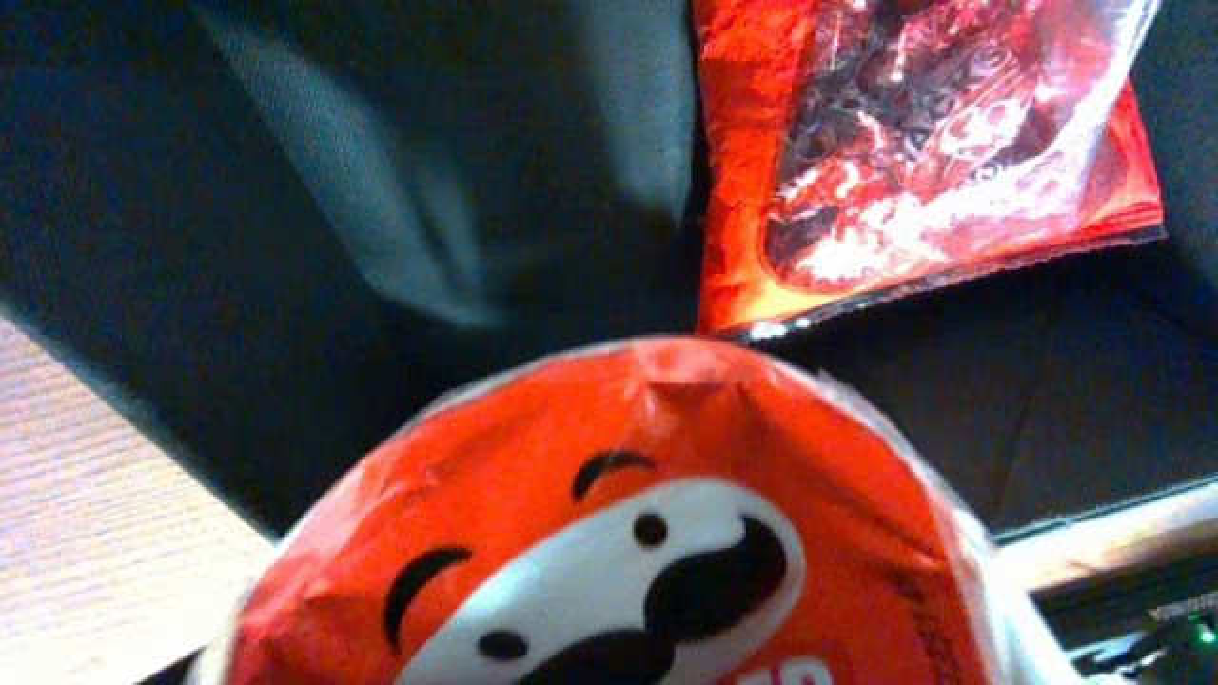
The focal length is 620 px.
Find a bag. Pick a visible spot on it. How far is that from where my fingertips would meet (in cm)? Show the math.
Where the fingertips would meet: at (606, 561), depth ~ 9.5 cm
Bag: at (933, 151), depth ~ 10.1 cm
Forward = object depth - fingertip depth = 10.1 - 9.5 = 0.6 cm
Right of the fingertips ~ 5.4 cm
Down from the fingertips ~ -6.5 cm
Distance = sqrt(forward**2 + right**2 + down**2) = sqrt(0.6**2 + 5.4**2 + (-6.5)**2) = 8.5 cm
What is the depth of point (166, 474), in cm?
18.3
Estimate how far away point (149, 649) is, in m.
0.237
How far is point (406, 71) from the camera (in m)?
0.121
